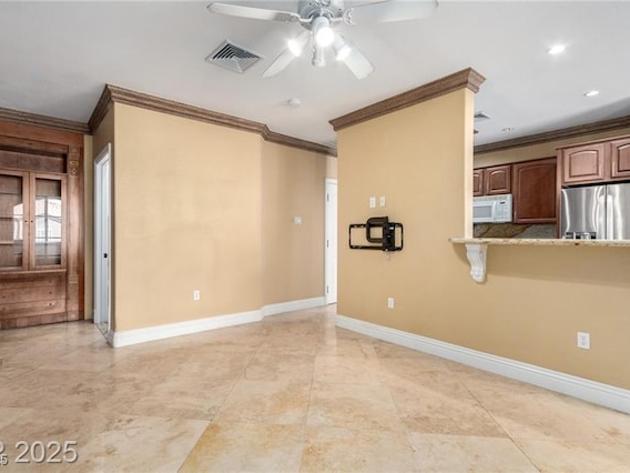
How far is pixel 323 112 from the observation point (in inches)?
160

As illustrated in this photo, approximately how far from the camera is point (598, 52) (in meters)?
2.79

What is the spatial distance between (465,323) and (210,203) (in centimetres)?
312

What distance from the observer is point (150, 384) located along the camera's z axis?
2.58 meters

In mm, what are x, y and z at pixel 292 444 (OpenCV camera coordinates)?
(-133, 1178, 1884)

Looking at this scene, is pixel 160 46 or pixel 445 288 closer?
pixel 160 46

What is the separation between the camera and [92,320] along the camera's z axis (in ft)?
14.7

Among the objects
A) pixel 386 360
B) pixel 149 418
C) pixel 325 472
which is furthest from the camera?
pixel 386 360

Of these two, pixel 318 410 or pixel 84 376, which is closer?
pixel 318 410

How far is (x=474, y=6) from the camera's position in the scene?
2194 millimetres

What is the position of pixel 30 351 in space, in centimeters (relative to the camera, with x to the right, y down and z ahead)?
(-291, 117, 326)

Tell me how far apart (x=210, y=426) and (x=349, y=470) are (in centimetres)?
89

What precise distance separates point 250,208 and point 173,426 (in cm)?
294

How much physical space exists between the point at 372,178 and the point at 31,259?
14.6 ft

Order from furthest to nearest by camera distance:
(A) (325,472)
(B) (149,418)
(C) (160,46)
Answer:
(C) (160,46)
(B) (149,418)
(A) (325,472)

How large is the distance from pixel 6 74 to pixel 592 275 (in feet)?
17.3

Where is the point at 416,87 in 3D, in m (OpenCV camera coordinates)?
(1.00, -1.49, 3.37)

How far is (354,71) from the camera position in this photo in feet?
7.70

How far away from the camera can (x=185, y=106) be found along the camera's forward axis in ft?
12.4

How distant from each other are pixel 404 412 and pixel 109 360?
2.66 metres

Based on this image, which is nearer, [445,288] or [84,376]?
[84,376]

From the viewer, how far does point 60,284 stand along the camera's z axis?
4.39 metres

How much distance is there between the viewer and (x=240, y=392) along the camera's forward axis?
2482 mm
